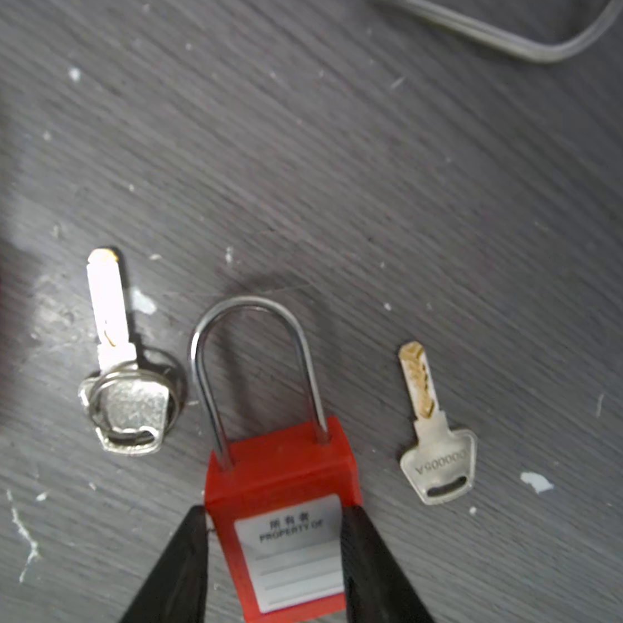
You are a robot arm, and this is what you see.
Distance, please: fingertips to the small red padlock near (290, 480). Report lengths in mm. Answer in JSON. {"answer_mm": 13}
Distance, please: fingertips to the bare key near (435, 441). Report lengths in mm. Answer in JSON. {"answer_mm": 53}
